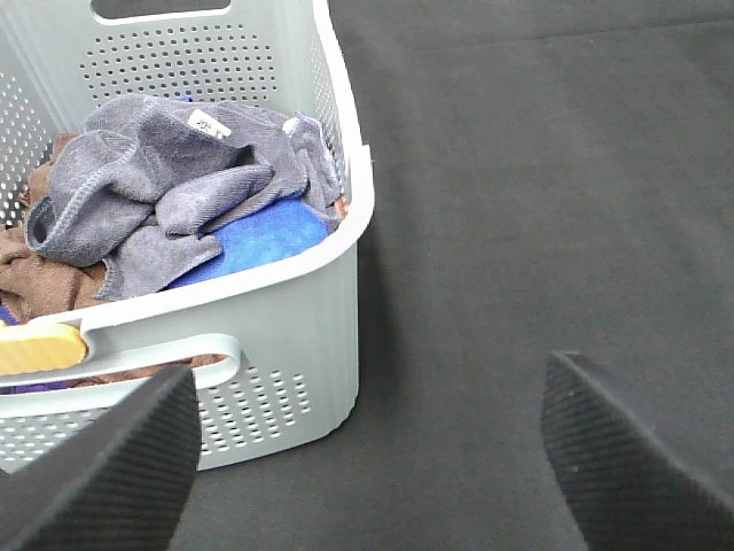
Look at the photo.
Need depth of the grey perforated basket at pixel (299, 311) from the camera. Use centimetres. 24.8
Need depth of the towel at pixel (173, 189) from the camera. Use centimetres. 40.3
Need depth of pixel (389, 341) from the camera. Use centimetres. 41.6
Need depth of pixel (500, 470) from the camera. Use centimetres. 35.4
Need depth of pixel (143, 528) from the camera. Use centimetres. 9.4
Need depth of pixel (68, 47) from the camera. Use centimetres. 49.0
